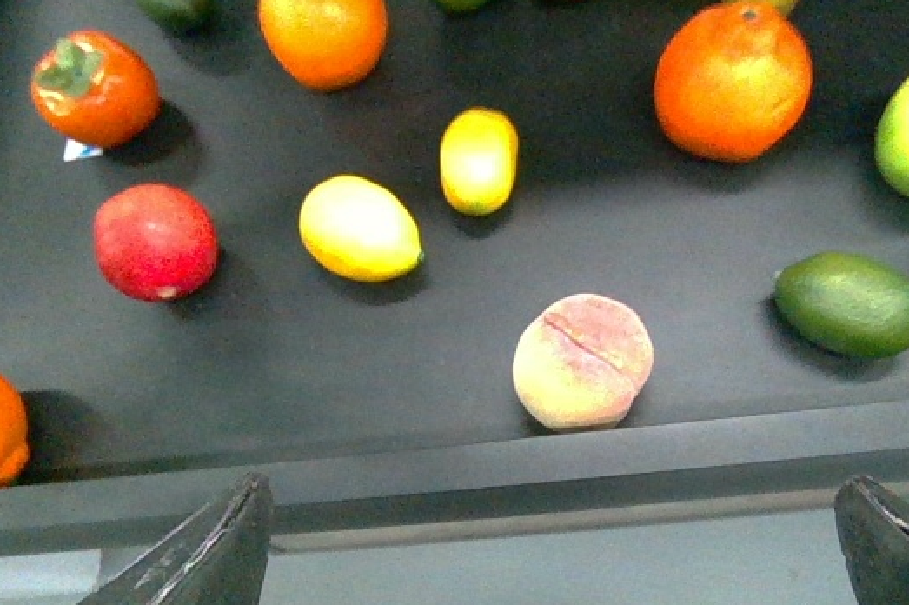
What's the lateral misalignment of the peach at (583, 364) relative to the jaws?
(A) left by 0.042 m
(B) right by 0.042 m
B
Is the smaller yellow oval fruit at (478, 160) within 0.04 m of the gripper's line of approach?
(A) Yes
(B) No
B
what's the side-to-side gap from the fingers to the red fruit at (155, 240)
(A) left by 0.234 m
(B) right by 0.234 m
A
Measure the sideways offset of the lemon at (362, 228) from the jaws.
(A) right by 0.094 m
(B) left by 0.094 m
B
